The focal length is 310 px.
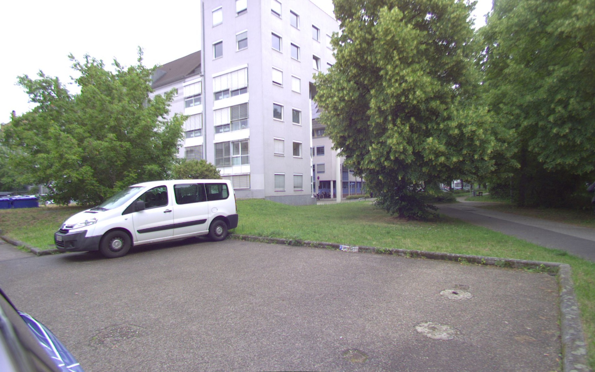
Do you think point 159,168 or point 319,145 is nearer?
point 159,168

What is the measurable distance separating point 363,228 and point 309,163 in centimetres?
2049

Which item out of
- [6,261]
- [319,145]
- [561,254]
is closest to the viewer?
[561,254]

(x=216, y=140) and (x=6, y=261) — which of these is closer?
(x=6, y=261)

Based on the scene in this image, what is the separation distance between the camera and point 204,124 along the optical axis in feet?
98.3

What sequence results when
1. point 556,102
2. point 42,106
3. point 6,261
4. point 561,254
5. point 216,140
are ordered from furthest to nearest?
point 216,140 > point 42,106 > point 556,102 > point 6,261 > point 561,254

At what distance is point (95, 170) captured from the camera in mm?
16121

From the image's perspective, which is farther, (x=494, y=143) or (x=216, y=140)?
(x=216, y=140)

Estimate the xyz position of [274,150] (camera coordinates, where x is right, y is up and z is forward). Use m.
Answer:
(-1.61, 2.98, 27.29)

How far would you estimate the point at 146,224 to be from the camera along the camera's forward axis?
801 centimetres

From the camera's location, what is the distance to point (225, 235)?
9902 mm

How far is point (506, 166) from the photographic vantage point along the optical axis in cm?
1170

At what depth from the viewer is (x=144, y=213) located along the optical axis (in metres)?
8.00

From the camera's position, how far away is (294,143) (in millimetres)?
29702

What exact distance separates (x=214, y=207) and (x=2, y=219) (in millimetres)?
10666

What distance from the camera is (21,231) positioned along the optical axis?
12.2 meters

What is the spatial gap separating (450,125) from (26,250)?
13.5 m

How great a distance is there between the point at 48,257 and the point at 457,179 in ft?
41.6

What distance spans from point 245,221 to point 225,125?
1639cm

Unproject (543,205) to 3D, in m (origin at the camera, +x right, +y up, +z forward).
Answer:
(16.15, -1.27, 19.97)

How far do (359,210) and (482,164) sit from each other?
34.7 ft

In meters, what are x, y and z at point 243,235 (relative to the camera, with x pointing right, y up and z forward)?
(-1.58, -1.58, 9.89)

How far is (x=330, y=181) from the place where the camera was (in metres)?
53.1
